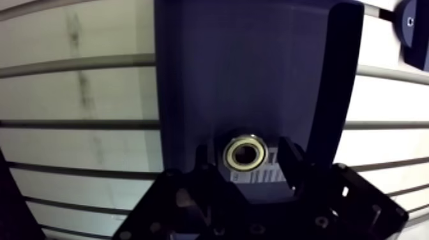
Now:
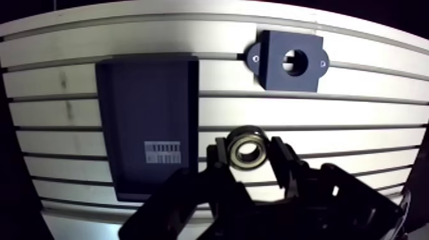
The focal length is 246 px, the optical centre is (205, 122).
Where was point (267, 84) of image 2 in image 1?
[426, 64]
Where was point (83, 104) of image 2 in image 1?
[114, 77]
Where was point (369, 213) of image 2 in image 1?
on the gripper
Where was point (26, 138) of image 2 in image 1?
[12, 140]
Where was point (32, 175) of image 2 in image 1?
[26, 195]
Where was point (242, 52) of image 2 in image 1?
[391, 8]
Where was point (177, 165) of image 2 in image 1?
[280, 185]
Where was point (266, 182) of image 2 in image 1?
hidden
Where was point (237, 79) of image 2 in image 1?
[380, 49]
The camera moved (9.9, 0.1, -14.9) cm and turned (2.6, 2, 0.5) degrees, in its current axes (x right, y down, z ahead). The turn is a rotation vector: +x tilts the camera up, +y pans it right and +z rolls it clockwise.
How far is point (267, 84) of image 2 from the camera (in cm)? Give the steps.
In image 1: (426, 64)
Lens distortion: too large to triangulate
Estimated depth: about 29.1 cm
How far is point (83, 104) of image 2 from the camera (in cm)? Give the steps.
In image 1: (114, 77)
Lens distortion: too large to triangulate
Estimated depth: about 31.5 cm
